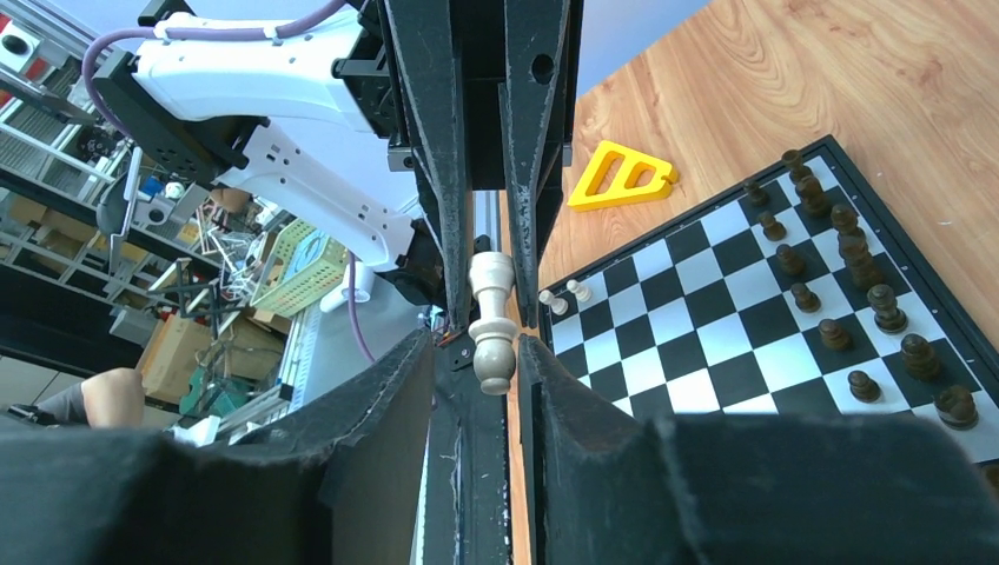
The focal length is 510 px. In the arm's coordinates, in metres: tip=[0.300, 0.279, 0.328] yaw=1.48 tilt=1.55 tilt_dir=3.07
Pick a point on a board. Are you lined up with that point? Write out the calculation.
Board: at (688, 340)
Where the gripper would land, going straight down: (766, 517)
Error right in the image ≈ -0.022 m
Error up in the image ≈ 0.143 m
Image right, in the arm's axes = (cos(yaw), sin(yaw)) = (cos(1.48), sin(1.48)) = (0.091, 0.996)
Image up, in the arm's axes = (-sin(yaw), cos(yaw)) = (-0.996, 0.091)
Move = error right * image right + error up * image up = -0.022 * (0.091, 0.996) + 0.143 * (-0.996, 0.091) = (-0.144, -0.009) m
Target = tip + move = (0.300, 0.279) + (-0.144, -0.009) = (0.156, 0.270) m
Length of the move = sqrt((-0.144)^2 + (-0.009)^2) = 0.144 m
Lined up (within 0.02 m)? 0.144 >= 0.02, so no
